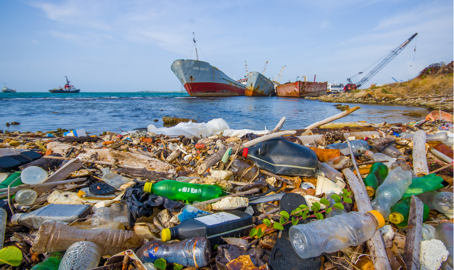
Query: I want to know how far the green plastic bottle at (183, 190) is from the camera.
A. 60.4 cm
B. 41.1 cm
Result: A. 60.4 cm
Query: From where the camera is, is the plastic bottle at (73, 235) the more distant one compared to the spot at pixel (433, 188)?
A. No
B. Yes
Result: A. No
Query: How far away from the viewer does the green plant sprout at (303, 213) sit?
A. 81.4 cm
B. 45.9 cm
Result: B. 45.9 cm
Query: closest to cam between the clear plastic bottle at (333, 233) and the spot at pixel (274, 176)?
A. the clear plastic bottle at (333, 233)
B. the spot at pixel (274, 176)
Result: A. the clear plastic bottle at (333, 233)
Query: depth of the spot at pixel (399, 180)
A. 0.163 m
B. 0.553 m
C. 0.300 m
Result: B. 0.553 m
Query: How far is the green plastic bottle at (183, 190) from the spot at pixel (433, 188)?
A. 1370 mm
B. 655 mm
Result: B. 655 mm
